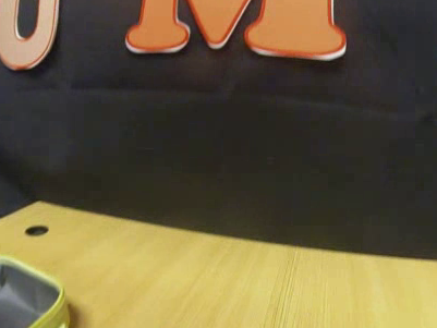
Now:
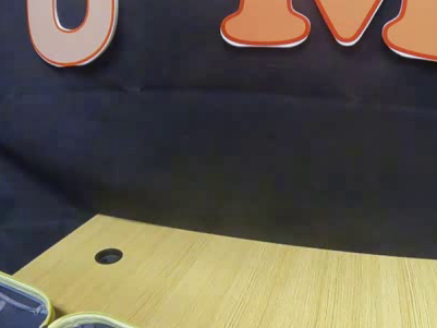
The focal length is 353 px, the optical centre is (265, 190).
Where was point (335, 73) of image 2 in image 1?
[213, 70]
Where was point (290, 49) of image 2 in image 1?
[175, 52]
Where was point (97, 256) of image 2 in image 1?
[27, 230]
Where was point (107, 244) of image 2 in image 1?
[38, 222]
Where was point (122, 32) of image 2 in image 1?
[60, 41]
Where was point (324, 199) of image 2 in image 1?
[210, 184]
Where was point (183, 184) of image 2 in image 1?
[99, 171]
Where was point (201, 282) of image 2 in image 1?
[101, 253]
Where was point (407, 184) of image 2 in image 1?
[280, 169]
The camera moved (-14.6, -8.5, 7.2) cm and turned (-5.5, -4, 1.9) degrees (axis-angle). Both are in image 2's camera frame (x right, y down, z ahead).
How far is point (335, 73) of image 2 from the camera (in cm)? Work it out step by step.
In image 1: (213, 70)
Lens distortion: too large to triangulate
Estimated depth: about 42.2 cm
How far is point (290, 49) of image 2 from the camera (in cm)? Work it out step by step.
In image 1: (175, 52)
Lens distortion: too large to triangulate
Estimated depth: about 41.7 cm
